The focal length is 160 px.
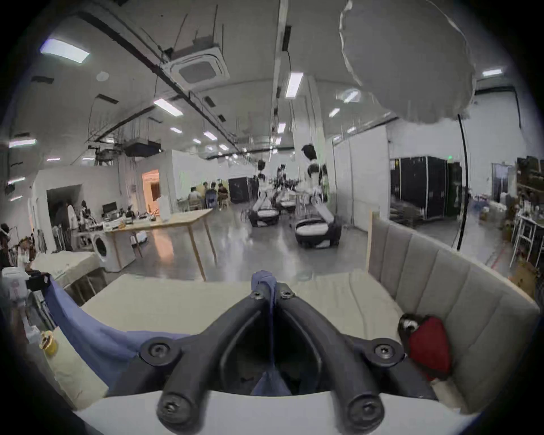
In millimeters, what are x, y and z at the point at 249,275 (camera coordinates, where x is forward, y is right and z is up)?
(1899, -277, -713)

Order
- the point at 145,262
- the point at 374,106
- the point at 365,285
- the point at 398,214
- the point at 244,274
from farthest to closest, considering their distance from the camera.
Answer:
the point at 374,106
the point at 398,214
the point at 145,262
the point at 244,274
the point at 365,285

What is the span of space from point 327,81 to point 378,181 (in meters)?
5.780

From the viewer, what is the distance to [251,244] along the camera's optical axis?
2.909m

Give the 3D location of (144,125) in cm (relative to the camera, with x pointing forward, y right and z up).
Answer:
(539.3, -629.8, 458.8)

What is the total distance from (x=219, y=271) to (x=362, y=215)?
2.599m

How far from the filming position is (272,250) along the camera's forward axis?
100.39 inches

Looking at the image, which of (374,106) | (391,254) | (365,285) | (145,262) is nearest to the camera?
(391,254)

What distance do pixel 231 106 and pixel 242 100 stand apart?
2.213 ft

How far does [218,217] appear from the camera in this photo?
18.174ft

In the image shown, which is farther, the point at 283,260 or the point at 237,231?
the point at 237,231

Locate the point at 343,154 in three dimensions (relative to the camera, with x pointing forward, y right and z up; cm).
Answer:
(304.8, 152.8, 134.6)

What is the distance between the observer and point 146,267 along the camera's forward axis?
2116 mm

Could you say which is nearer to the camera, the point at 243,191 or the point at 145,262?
the point at 145,262

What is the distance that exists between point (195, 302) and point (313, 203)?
2.056 meters

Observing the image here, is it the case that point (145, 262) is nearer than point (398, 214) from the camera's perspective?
Yes

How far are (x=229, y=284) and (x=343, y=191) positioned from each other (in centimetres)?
316.1

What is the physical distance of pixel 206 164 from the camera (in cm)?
788.6

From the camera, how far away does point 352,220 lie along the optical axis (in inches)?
121.38

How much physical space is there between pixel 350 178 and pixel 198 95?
6.644m

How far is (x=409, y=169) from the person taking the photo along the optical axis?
2805 millimetres

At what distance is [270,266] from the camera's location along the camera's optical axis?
2.080 m

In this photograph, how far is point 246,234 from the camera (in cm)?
346.7
